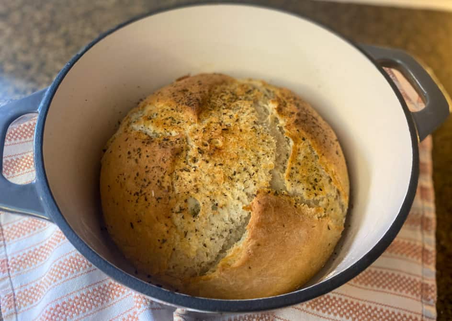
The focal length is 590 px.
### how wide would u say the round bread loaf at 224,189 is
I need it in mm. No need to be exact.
154 mm

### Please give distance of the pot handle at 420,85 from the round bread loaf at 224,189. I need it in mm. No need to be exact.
150 mm

